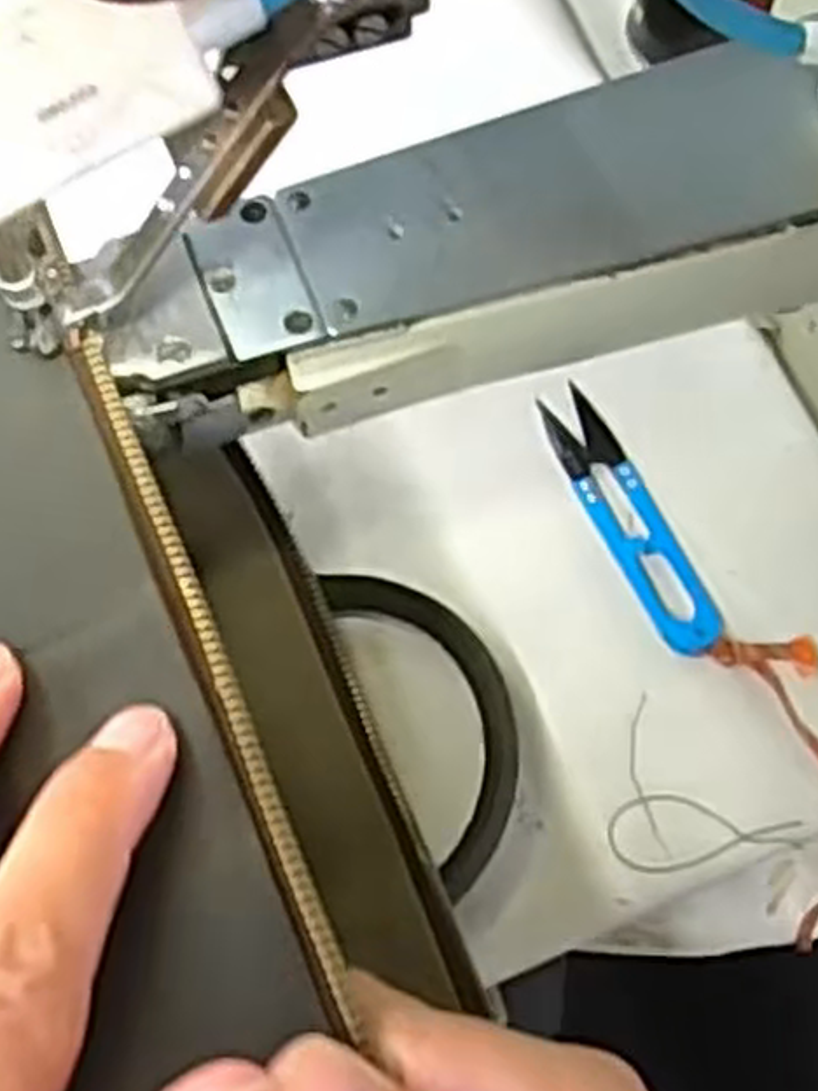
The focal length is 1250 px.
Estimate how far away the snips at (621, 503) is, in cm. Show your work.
Endpoints: (541, 401), (693, 657)
Physical size: about 9.8 cm
Size in pixels = sqrt((693 - 541)^2 + (657 - 401)^2) = 298 px
Distance from the camera = focal length * physical size / size in pixels = 1250 * 9.8 / 298 = 41.1 cm
